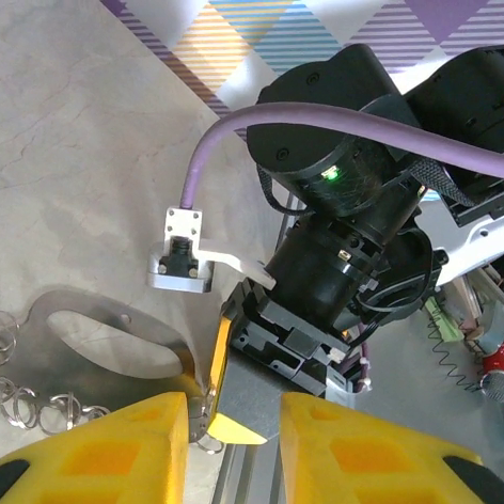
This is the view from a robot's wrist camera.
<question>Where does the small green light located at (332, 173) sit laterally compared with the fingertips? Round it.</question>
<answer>0.05 m to the right, roughly.</answer>
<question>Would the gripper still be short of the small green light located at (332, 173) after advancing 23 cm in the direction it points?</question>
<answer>No.</answer>
